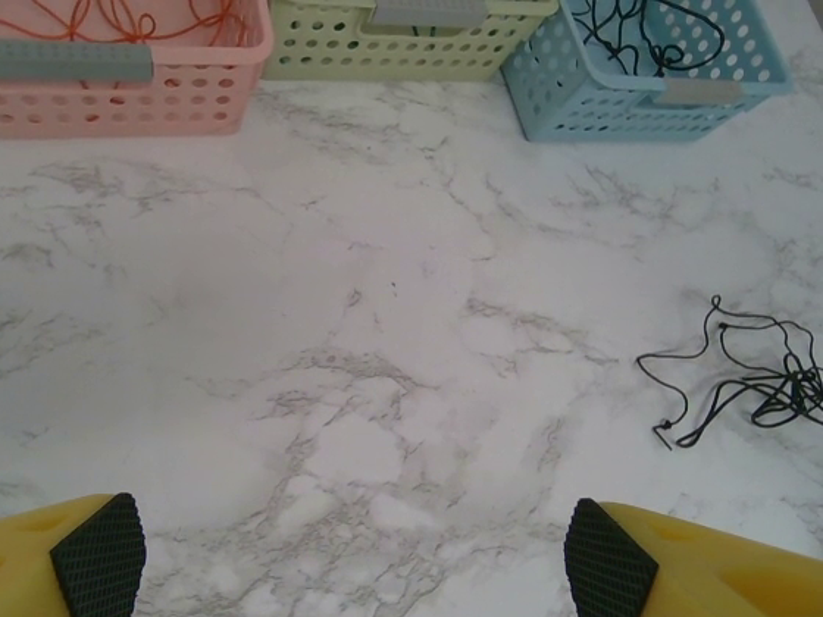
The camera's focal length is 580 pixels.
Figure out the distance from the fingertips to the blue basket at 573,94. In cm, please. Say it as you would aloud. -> Forty centimetres
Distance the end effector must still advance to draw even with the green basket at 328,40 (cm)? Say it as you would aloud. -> Thirty-five centimetres
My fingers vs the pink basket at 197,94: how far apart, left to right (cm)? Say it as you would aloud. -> Nine centimetres to the left
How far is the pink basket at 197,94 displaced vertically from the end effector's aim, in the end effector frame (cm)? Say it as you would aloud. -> Four centimetres up
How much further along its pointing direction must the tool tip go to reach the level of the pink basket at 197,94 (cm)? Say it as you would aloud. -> Twenty-nine centimetres
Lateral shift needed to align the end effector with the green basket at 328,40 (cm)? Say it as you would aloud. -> Two centimetres to the left
